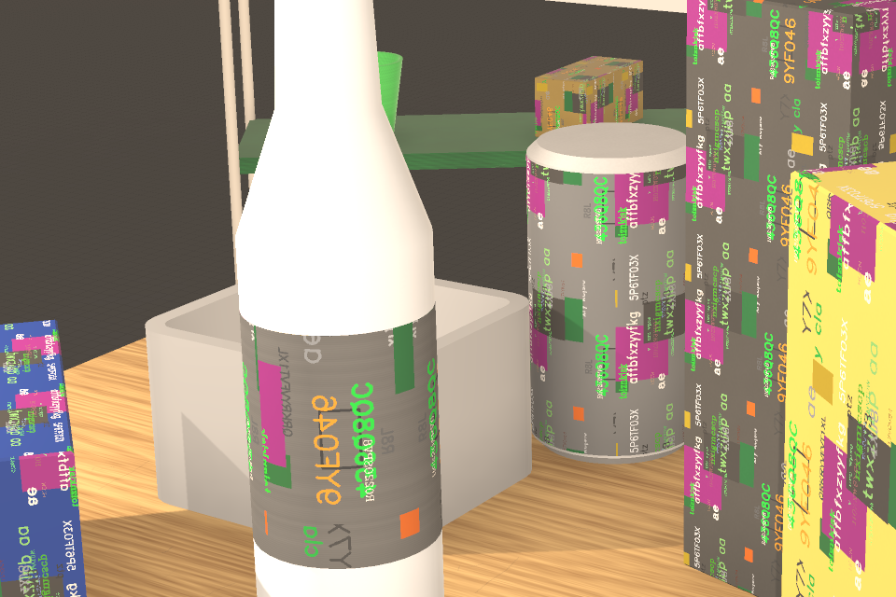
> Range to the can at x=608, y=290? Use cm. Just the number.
81
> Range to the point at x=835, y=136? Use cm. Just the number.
65
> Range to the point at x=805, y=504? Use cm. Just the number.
51
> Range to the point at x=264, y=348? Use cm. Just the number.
64
